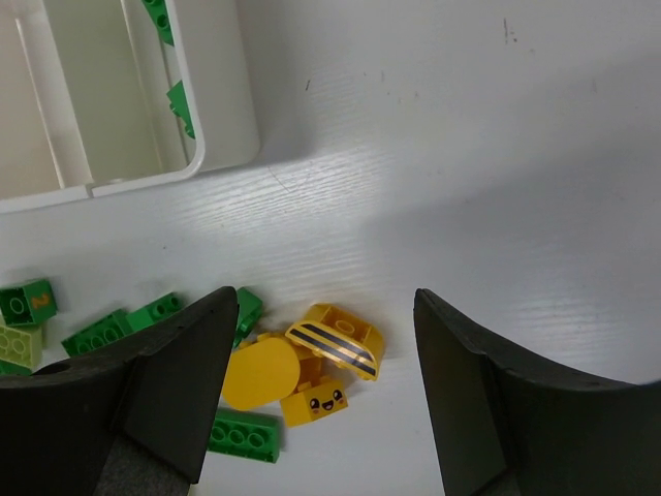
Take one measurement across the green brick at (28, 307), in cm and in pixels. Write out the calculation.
Real span ~ 3.4 cm
Edges: (22, 284), (33, 325)
Apparent span = sqrt((33 - 22)**2 + (325 - 284)**2) = 42 px
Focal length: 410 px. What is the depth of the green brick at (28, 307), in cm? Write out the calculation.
Depth = focal length * real span / apparent span = 410 * 3.4 / 42 = 33.2 cm
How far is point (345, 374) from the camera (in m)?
0.28
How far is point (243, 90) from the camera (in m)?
0.24
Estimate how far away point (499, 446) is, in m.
0.07
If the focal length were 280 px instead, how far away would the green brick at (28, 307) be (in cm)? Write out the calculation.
Depth = focal length * real span / apparent span = 280 * 3.4 / 42 = 22.7 cm
